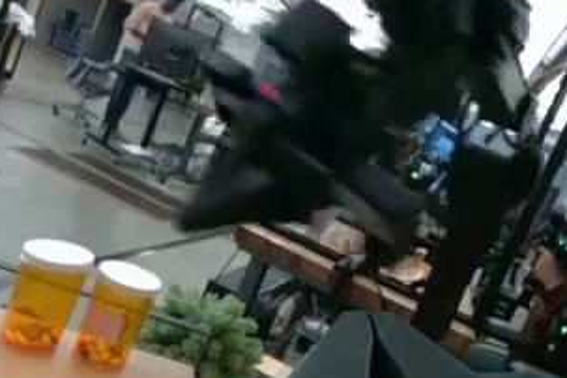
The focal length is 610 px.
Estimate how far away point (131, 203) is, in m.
4.729
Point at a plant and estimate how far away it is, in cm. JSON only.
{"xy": [221, 350], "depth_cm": 64.2}
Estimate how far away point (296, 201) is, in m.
0.360
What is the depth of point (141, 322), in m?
0.428
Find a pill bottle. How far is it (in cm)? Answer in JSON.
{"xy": [55, 261], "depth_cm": 39.8}
